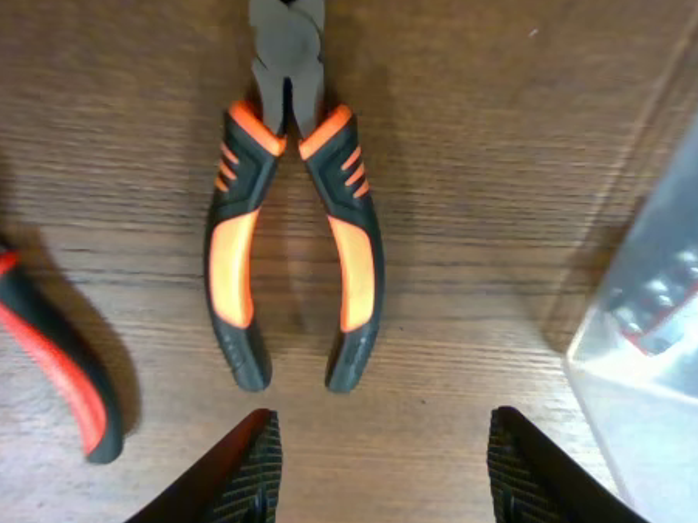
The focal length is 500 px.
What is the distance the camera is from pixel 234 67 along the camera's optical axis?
5.66 inches

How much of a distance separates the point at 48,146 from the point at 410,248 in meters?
0.113

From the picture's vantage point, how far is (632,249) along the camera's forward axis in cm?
16.2

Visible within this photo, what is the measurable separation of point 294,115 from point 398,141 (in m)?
0.031

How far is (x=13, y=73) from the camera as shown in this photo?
14.7cm

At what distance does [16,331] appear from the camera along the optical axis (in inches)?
6.48

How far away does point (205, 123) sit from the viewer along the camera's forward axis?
15.0 centimetres

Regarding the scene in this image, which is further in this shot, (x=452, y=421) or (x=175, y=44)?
(x=452, y=421)

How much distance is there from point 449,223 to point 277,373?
82mm

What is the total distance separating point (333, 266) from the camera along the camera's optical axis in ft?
0.550

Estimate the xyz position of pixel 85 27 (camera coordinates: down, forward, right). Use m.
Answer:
(-0.064, 0.141, -0.071)

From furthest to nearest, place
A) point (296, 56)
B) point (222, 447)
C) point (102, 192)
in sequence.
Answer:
point (102, 192) > point (296, 56) > point (222, 447)

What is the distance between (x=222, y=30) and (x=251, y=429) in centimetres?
10.8

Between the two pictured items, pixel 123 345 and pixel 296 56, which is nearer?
pixel 296 56

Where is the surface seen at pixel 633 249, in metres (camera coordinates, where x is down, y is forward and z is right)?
(-0.004, 0.162, 0.096)

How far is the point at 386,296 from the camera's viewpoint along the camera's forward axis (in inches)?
6.76

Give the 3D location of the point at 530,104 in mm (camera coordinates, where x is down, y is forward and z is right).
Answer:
(-47, 145, 54)

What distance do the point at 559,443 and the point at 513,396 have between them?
0.032 m

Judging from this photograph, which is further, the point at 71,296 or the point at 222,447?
the point at 71,296

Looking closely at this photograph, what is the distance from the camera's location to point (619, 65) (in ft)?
0.457

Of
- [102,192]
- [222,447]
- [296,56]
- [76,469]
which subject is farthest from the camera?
[76,469]

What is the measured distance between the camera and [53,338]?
0.555ft

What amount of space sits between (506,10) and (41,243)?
15.9 centimetres
